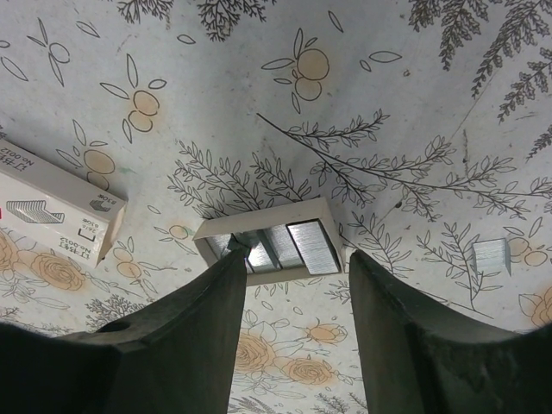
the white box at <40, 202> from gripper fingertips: 0.10 meters
